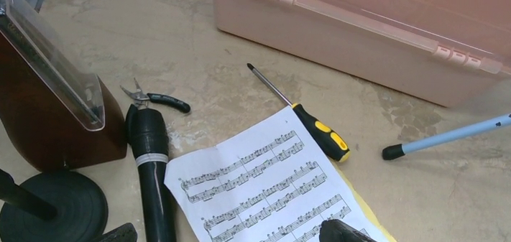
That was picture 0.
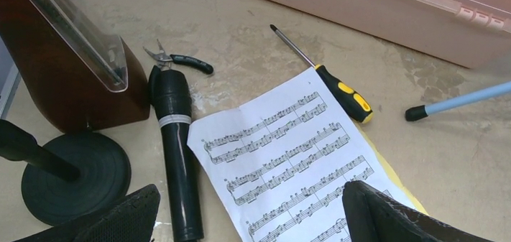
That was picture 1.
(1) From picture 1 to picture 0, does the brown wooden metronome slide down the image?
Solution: yes
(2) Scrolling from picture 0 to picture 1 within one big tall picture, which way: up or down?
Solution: down
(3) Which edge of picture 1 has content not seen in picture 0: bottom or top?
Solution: bottom
